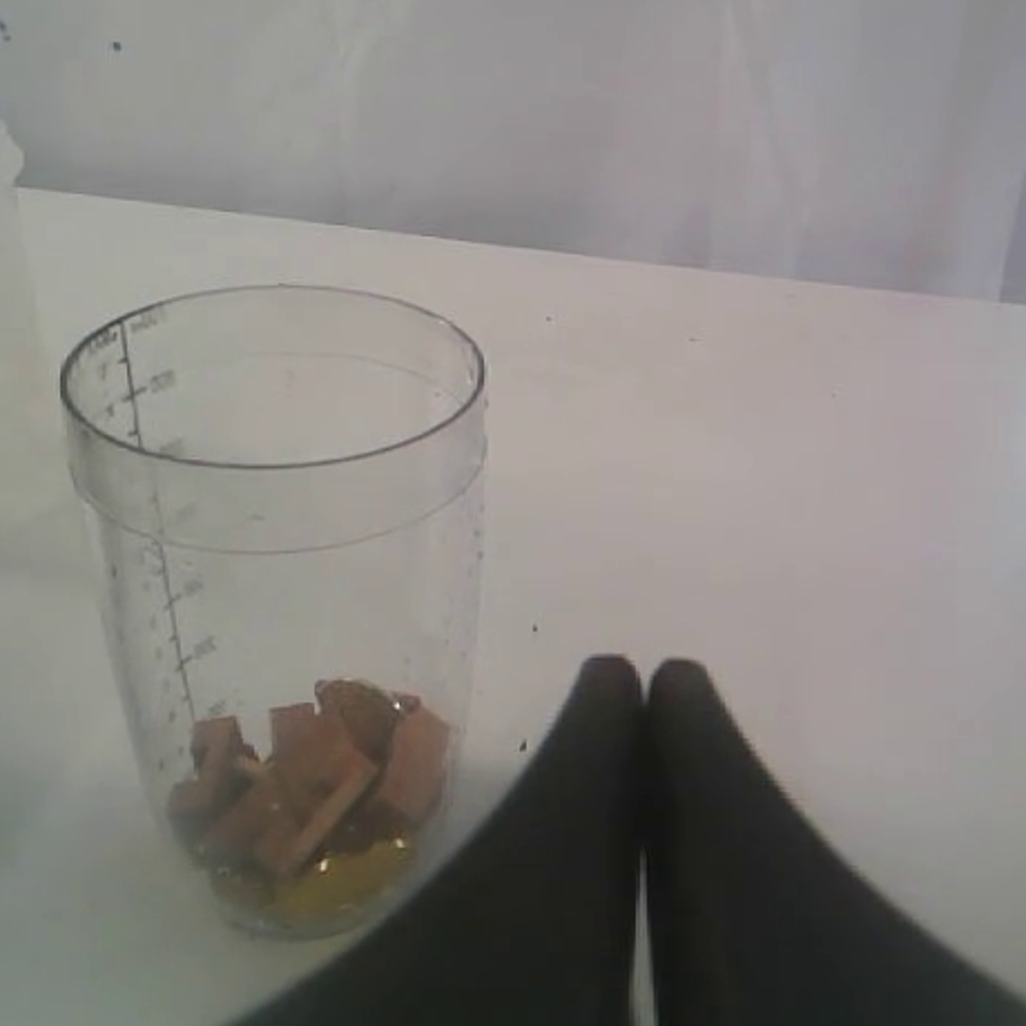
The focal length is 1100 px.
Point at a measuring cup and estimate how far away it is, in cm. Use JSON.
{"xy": [282, 444], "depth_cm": 26.5}
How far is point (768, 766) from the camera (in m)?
0.35
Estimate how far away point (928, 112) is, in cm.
72.2
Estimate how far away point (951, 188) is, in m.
0.75
